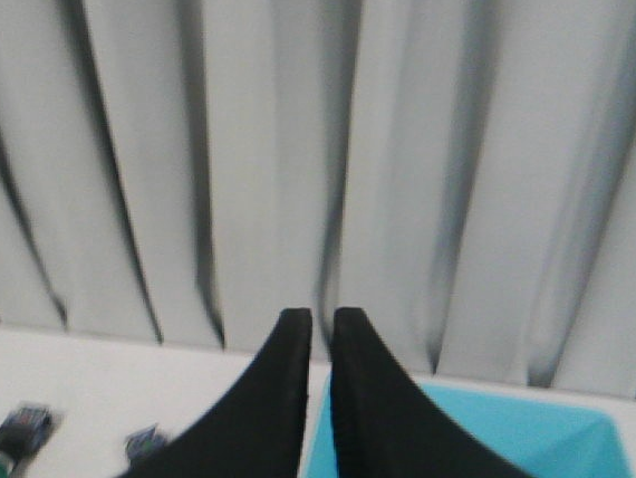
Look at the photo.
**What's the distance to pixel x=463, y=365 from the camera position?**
0.617 m.

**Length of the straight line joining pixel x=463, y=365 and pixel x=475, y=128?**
0.277 m.

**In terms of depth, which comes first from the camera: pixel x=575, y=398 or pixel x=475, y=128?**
Pixel x=475, y=128.

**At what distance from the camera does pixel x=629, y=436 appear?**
0.570 m.

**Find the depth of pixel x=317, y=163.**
0.501 m.

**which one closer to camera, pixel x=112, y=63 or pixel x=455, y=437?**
Pixel x=455, y=437.

